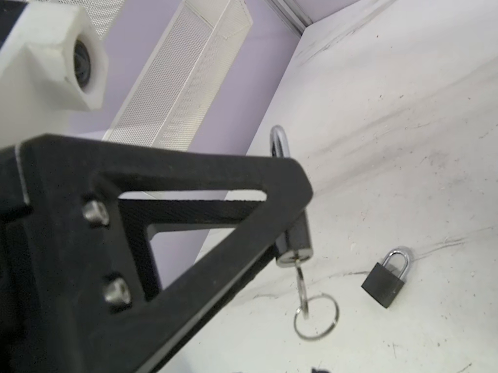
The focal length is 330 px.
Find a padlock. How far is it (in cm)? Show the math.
Pixel: (383, 284)
Edges: (373, 298), (405, 251)
Apparent span = √((405 − 373)² + (298 − 251)²) = 57 px
Real span ≈ 5.2 cm
Depth = focal length × real span / apparent span = 330 × 5.2 / 57 = 30.1 cm
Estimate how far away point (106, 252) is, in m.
0.082
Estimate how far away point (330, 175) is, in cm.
44.3
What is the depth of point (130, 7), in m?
0.552
